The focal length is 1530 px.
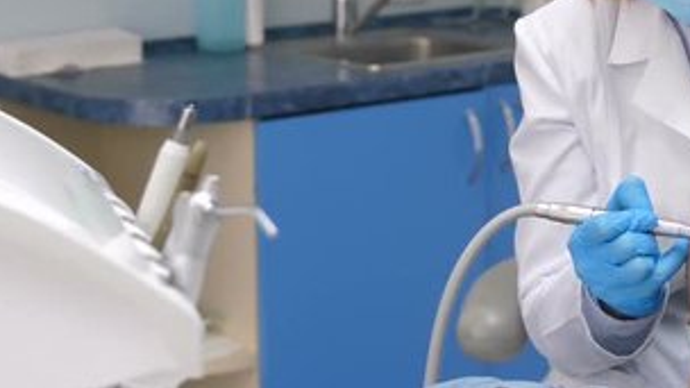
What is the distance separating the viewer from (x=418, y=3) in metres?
3.27

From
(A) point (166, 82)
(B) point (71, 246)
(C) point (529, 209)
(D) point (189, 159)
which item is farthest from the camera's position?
(A) point (166, 82)

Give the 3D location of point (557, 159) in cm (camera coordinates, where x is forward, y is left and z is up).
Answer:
(164, -23, 4)

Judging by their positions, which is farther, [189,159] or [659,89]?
[659,89]

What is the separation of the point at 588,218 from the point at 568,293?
0.16 meters

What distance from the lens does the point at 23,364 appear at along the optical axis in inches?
30.4

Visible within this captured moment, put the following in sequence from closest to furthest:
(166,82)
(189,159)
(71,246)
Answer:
1. (71,246)
2. (189,159)
3. (166,82)

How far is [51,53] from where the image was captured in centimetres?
263

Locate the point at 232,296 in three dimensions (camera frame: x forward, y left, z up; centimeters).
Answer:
(255, 18, -17)

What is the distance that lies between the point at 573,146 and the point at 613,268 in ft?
0.86

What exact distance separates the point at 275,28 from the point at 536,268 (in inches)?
59.0

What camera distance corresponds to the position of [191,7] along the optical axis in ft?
9.50

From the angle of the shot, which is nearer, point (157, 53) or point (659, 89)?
point (659, 89)

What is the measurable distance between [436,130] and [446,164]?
0.22 feet

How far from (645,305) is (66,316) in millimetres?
806

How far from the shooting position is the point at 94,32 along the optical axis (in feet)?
8.99

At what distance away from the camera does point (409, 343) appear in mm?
2724

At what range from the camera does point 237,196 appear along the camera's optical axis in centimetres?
247

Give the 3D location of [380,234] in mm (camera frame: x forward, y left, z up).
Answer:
(2618, -60, -70)

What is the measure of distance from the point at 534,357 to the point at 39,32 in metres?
1.09

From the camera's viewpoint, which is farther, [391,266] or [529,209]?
[391,266]

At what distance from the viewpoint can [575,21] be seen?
5.41 feet

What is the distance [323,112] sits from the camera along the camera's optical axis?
98.5 inches
